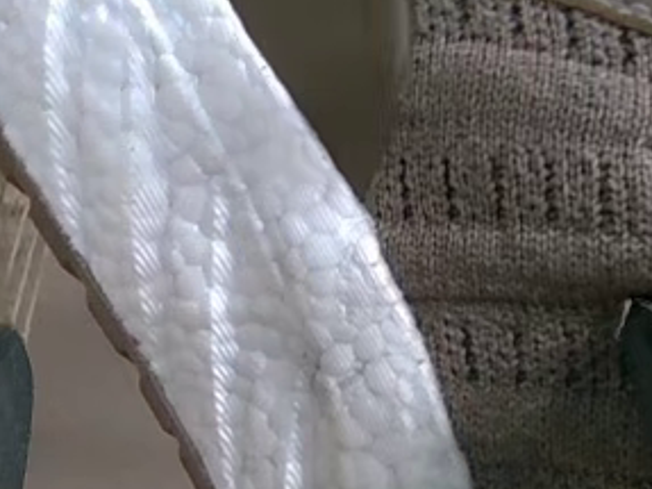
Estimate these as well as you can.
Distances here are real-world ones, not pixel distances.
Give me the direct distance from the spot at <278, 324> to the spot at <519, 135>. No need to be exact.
3 centimeters.

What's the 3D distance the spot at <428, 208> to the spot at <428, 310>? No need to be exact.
1 centimeter.

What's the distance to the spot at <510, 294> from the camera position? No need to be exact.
10 centimeters.

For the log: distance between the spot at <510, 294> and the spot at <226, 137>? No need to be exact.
4 centimeters.

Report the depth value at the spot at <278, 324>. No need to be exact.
10 centimeters.

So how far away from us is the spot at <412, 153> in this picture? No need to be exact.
10 centimeters.

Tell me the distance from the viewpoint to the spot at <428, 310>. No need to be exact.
10 centimeters.

